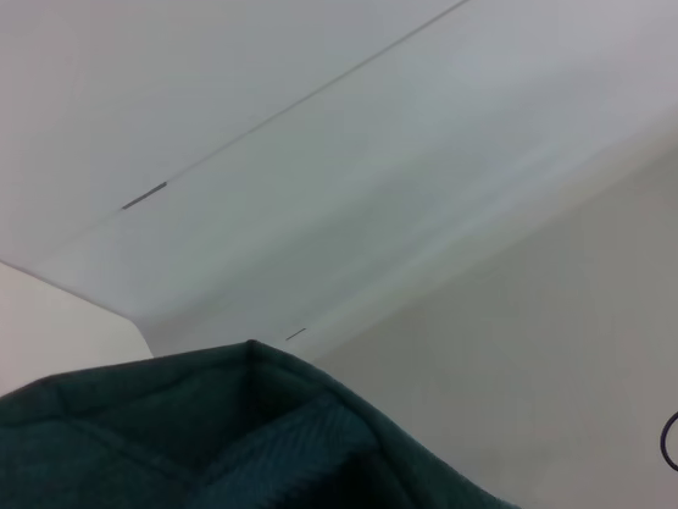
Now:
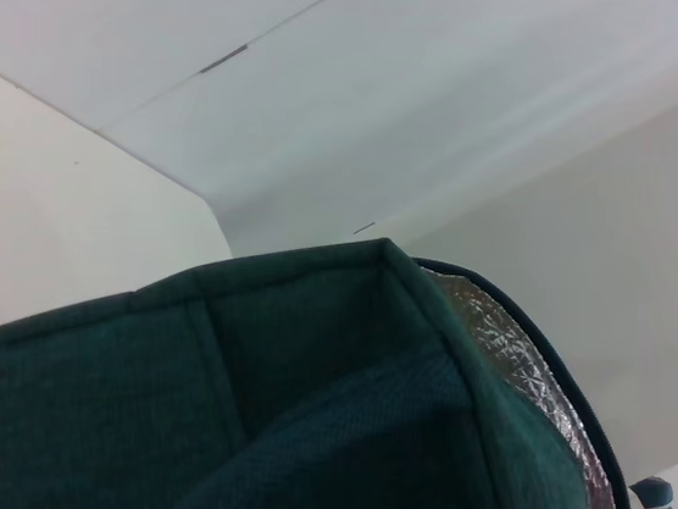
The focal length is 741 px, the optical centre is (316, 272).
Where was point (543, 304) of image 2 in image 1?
[472, 397]
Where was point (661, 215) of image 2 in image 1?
[572, 307]
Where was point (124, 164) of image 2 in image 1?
[49, 296]
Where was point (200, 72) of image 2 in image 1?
[121, 209]
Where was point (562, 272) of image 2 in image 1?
[487, 365]
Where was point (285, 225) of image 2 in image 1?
[215, 337]
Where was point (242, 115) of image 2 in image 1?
[164, 242]
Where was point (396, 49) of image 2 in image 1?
[307, 177]
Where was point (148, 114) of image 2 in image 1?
[71, 248]
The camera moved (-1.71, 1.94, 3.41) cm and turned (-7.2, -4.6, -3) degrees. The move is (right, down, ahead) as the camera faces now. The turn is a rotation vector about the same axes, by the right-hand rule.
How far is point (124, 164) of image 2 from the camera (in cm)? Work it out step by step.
Same point in image 1: (49, 296)
Lens distortion: small
Without the rotation = (49, 296) rotated by (7.2, 4.6, 3) degrees = (115, 191)
Disparity in y = 191 − 164 = 27 px
Pixels from centre = 191 − 272 = -81 px
Depth = (focal length × move down − pixels from centre × move ahead) ÷ disparity = (741 × 1.94 − (-81) × 3.41) ÷ 27 = (1437.54 − (-276.21)) ÷ 27 = 1713.75 ÷ 27 = 63.5 cm
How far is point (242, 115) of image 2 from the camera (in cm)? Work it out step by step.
Same point in image 1: (164, 242)
Lens distortion: small
Without the rotation = (164, 242) rotated by (7.2, 4.6, 3) degrees = (228, 142)
Disparity in y = 142 − 115 = 27 px
Pixels from centre = 142 − 272 = -130 px
Depth = (focal length × move down − pixels from centre × move ahead) ÷ disparity = (741 × 1.94 − (-130) × 3.41) ÷ 27 = (1437.54 − (-443.3)) ÷ 27 = 1880.84 ÷ 27 = 69.7 cm
